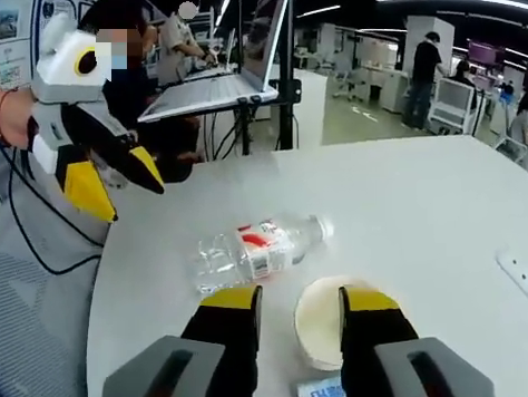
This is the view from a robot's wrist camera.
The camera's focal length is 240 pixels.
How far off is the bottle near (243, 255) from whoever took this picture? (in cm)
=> It's 22.6 centimetres away.
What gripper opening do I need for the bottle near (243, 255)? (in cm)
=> My estimate is 5.7 centimetres.
